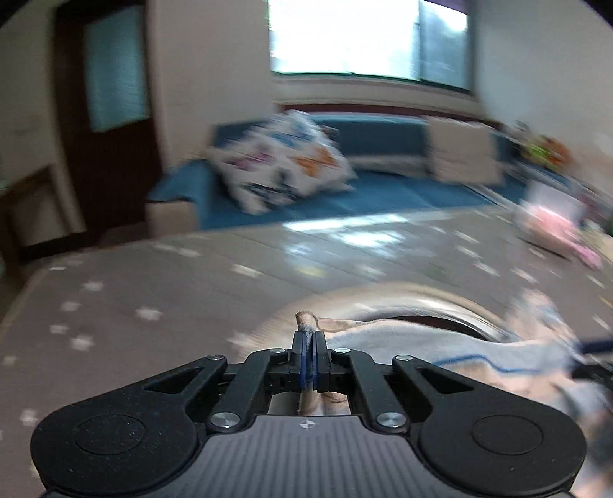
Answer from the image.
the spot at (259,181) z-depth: 50 inches
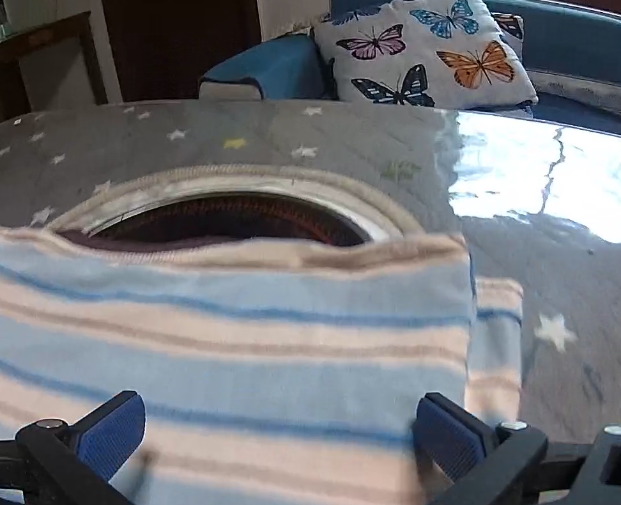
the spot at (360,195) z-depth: 13 inches
